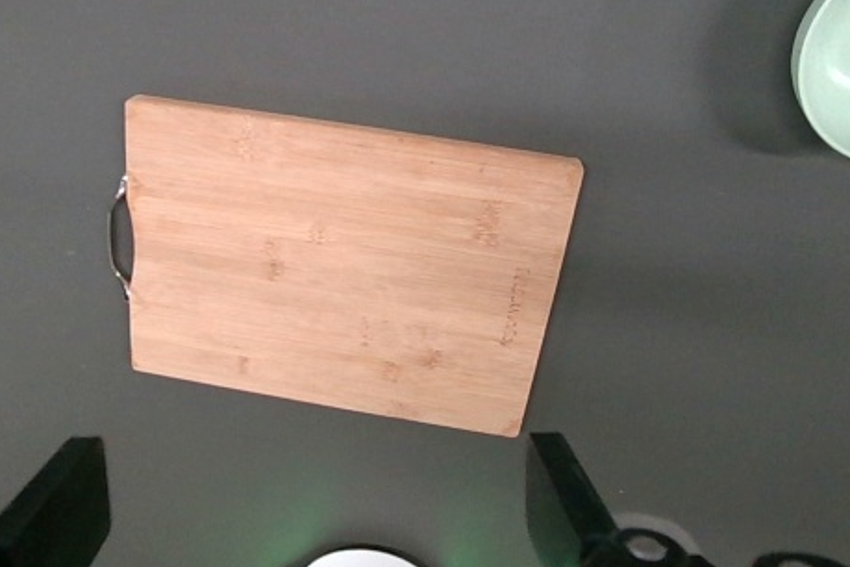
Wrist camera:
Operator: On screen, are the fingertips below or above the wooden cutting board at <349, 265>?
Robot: below
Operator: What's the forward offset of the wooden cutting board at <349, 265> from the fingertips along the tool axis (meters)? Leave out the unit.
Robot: 0.384
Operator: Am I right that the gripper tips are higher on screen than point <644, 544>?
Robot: yes
